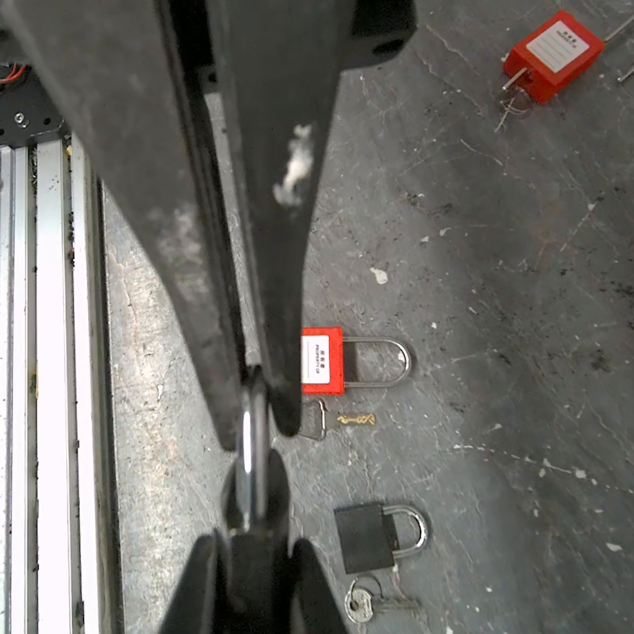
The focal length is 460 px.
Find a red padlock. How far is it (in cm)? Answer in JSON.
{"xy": [550, 59], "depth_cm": 30.9}
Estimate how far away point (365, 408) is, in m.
0.29
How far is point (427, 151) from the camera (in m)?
0.33
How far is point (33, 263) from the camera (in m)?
0.36
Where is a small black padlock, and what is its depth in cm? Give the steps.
Position in the image: (366, 529)
Opposite edges: (340, 542), (428, 526)
Size in the image = sqrt((428 - 340)**2 + (542 - 526)**2) = 89 px
Physical size ~ 5.3 cm
Depth = focal length * physical size / size in the image = 460 * 5.3 / 89 = 27.4 cm
